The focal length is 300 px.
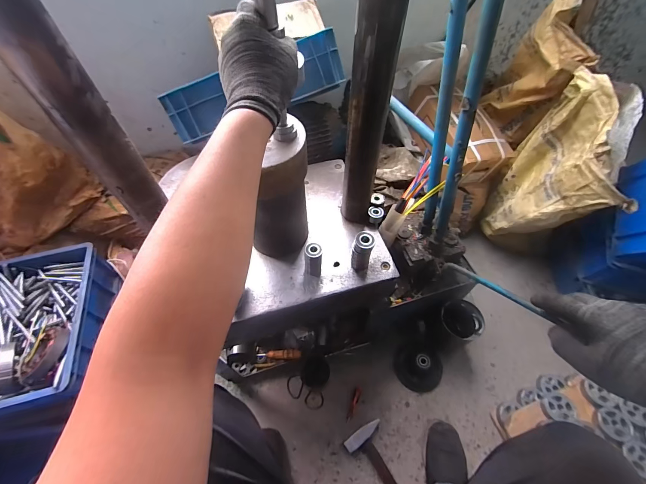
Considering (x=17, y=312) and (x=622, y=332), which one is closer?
(x=622, y=332)

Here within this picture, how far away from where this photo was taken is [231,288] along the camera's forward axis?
266 millimetres

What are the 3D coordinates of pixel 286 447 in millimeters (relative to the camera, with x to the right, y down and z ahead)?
(-100, 566, 815)

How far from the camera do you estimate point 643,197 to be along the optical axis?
0.788 m

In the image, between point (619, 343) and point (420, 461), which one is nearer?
point (619, 343)

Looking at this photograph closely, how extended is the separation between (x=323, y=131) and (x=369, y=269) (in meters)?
0.488

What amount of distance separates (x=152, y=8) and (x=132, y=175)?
0.665 m

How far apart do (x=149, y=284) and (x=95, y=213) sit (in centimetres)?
100.7

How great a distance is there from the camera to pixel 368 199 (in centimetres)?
66.4

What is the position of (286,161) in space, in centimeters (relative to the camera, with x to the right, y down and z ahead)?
(-5.5, -12.1, 44.7)

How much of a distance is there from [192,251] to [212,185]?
0.223 ft

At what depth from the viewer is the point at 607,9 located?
119.8 centimetres

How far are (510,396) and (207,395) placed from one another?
102.3cm

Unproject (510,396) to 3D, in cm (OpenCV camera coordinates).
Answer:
(58.2, 48.0, 91.8)

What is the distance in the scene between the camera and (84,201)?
3.113ft

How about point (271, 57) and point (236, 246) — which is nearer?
point (236, 246)

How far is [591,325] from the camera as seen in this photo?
0.298 m

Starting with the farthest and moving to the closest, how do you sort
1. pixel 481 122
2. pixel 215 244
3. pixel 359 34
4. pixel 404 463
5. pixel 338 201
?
pixel 481 122 > pixel 404 463 > pixel 338 201 > pixel 359 34 > pixel 215 244

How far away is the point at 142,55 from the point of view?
869 millimetres

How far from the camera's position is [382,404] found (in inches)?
35.05

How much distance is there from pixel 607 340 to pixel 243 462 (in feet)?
1.585

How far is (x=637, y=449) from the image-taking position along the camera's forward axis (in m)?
0.772

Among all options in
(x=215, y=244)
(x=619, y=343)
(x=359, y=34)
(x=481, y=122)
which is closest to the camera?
(x=215, y=244)
